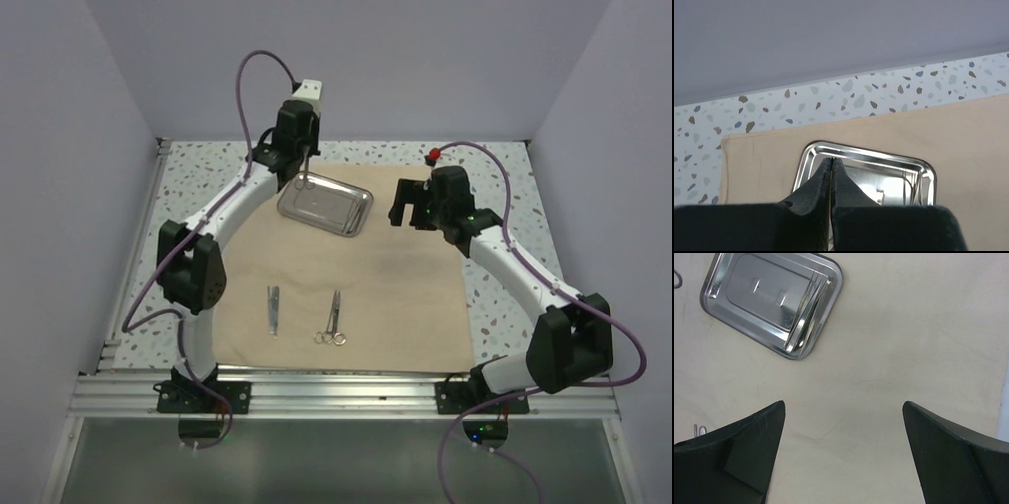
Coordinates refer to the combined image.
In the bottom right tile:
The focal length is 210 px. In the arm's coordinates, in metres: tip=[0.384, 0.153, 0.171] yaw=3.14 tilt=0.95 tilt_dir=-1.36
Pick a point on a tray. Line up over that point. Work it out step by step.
Tray: at (736, 305)
Spot straight below the gripper: (874, 398)
Gap right in the image: about -0.237 m
Gap up in the image: about 0.160 m
Image right, in the arm's axes = (cos(yaw), sin(yaw)) = (cos(3.14), sin(3.14)) = (-1.000, 0.002)
Image up, in the arm's axes = (-sin(yaw), cos(yaw)) = (-0.002, -1.000)
Move = gap right * image right + gap up * image up = -0.237 * (-1.000, 0.002) + 0.160 * (-0.002, -1.000) = (0.237, -0.160) m
New position = tip + move = (0.384, 0.153) + (0.237, -0.160) = (0.621, -0.007) m
Distance to move = sqrt(0.237^2 + (-0.160)^2) = 0.286 m
Already lined up (within 0.02 m)? 0.286 >= 0.02, so no
